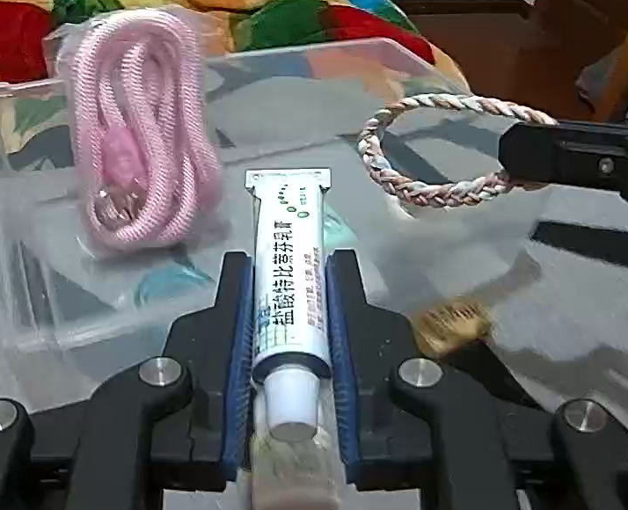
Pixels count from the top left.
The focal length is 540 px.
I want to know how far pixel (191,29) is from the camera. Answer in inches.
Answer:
9.7 in
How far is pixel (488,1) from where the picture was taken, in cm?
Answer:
222.0 cm
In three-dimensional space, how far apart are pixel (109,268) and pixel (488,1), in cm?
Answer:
246.2 cm
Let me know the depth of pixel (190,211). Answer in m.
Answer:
0.264 m
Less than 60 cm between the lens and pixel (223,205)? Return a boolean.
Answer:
true
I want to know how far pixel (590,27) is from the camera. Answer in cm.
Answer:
194.6 cm
